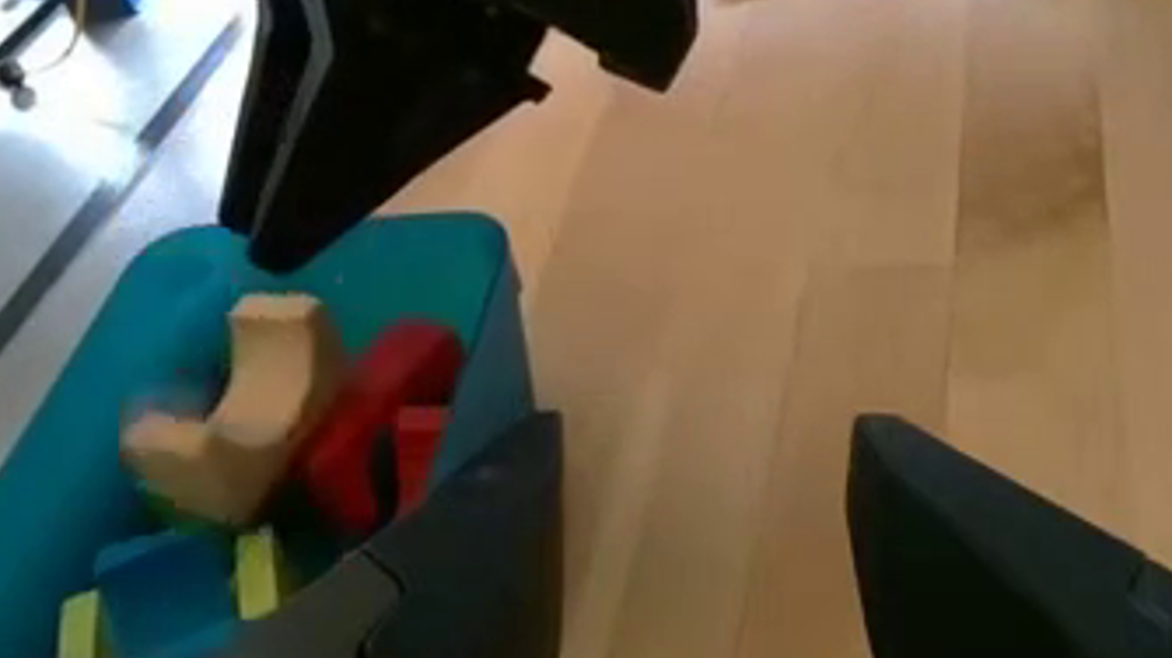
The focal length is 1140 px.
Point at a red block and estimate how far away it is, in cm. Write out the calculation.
Location: (407, 369)
Edge pixels: (324, 515), (432, 322)
Span in the image = √((432 - 324)² + (515 - 322)²) = 221 px
True span ≈ 6.2 cm
Distance from the camera = focal length × true span / span in the image = 1140 × 6.2 / 221 = 32.0 cm
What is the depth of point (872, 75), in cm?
45.0
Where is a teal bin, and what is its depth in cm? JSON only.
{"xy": [414, 267], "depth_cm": 34.8}
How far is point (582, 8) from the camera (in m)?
0.20
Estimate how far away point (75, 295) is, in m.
1.98
